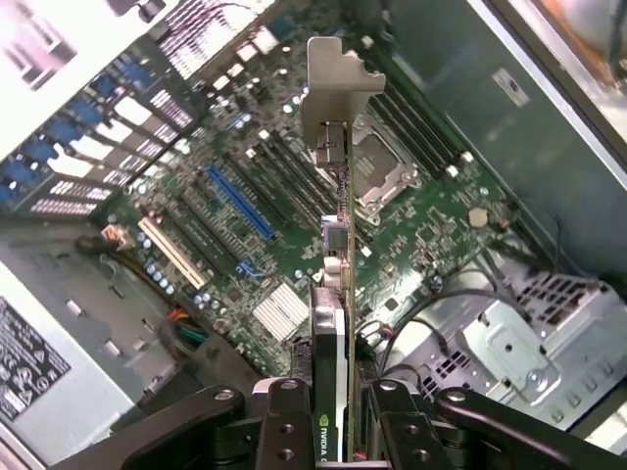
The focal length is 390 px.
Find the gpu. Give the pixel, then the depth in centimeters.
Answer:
(331, 333), 13.4 centimeters

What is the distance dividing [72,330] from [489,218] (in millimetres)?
372

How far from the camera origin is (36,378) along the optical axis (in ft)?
0.782

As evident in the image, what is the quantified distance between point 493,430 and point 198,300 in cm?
32.8

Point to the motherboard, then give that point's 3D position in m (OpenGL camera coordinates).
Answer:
(431, 225), at (0.120, 0.014, -0.390)

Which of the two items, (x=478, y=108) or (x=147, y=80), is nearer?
(x=147, y=80)

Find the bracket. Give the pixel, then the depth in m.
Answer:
(337, 83), 0.122 m

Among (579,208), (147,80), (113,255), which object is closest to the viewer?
(147,80)

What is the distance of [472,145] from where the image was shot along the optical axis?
381 millimetres

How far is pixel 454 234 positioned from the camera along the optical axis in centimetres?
39.1

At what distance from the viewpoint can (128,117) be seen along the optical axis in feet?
0.947

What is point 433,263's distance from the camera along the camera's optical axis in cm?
38.2

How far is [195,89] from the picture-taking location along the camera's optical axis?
35.6 cm

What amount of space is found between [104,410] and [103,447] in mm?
198

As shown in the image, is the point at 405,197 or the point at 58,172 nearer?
the point at 58,172

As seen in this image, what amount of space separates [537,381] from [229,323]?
28.0cm

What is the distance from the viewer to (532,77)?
0.240m

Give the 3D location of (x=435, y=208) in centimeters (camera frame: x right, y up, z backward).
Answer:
(12.4, 3.2, -38.9)

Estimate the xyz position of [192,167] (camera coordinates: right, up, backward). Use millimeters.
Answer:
(-119, 71, -382)

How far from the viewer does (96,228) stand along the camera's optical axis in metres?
0.378

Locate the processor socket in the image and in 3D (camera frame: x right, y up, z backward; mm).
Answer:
(380, 166), at (68, 72, -384)
